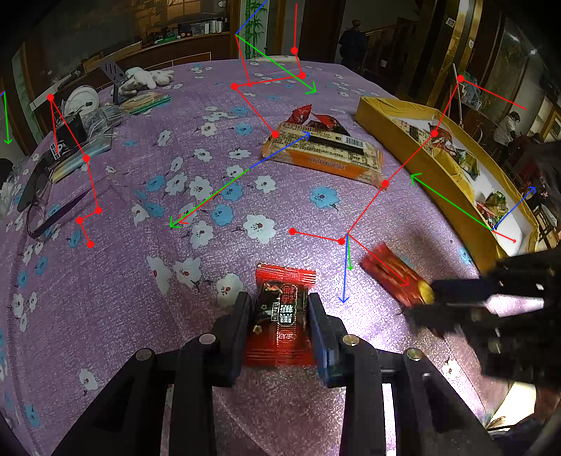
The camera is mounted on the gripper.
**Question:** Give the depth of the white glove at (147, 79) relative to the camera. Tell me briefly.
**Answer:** It's 12.3 inches away.

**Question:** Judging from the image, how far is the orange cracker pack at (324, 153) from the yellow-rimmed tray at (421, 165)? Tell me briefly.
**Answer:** Looks like 4.8 inches.

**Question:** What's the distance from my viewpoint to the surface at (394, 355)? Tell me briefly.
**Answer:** Looks like 2.7 inches.

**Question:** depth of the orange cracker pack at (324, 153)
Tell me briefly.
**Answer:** I'd say 7.3 inches.

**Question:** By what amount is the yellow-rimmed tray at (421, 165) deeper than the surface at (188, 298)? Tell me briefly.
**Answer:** It's 3.5 inches deeper.

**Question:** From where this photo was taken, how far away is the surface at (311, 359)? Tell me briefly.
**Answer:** It's roughly 3.8 inches from the lens.

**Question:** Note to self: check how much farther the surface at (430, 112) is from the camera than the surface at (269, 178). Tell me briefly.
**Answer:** 4.3 inches farther.

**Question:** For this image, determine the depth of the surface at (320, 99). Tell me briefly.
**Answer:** It's about 12.5 inches away.

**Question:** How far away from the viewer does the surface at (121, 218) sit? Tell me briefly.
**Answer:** I'd say 6.0 inches.

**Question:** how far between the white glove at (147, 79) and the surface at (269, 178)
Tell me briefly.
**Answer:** Straight line: 17.2 inches.

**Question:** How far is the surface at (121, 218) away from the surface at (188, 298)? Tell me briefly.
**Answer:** I get 4.4 inches.

